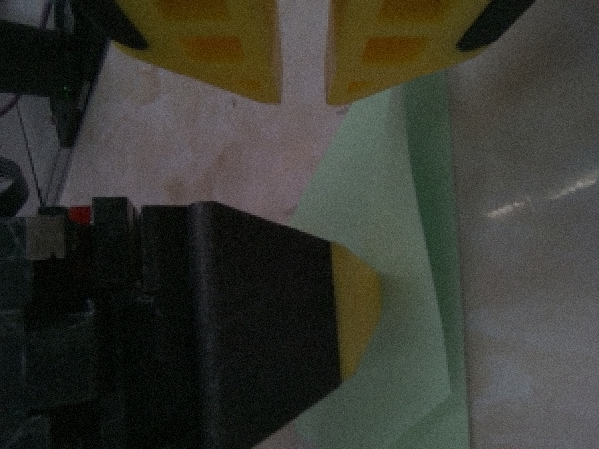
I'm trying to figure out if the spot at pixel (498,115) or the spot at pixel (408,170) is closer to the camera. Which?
The spot at pixel (498,115).
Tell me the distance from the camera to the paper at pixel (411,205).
~13.0 cm.
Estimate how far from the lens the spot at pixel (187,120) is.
~23.3 cm.
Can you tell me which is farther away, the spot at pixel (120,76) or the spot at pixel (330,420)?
The spot at pixel (120,76).
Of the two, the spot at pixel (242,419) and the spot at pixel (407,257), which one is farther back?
The spot at pixel (407,257).
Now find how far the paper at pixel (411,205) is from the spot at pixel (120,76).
~28.1 cm.
